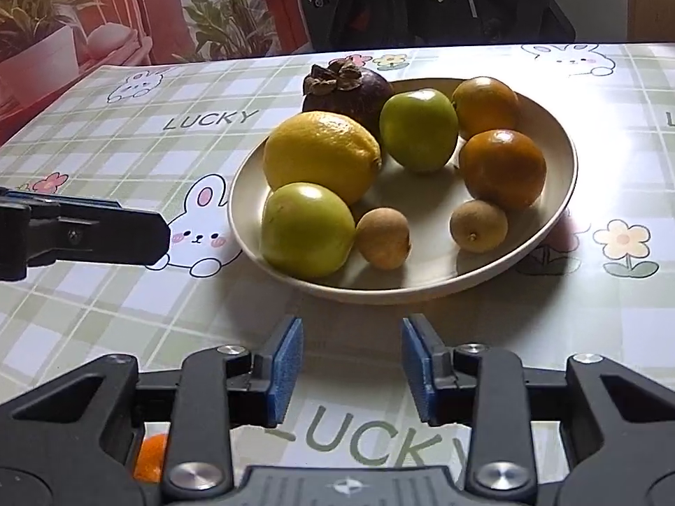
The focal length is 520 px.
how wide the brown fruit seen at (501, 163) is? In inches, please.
Approximately 1.7 inches

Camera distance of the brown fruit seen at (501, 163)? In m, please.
Approximately 0.236 metres

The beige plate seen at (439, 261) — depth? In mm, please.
Approximately 243 millimetres

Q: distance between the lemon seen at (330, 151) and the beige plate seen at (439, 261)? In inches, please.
Approximately 3.0 inches

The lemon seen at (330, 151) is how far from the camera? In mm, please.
Approximately 256 millimetres

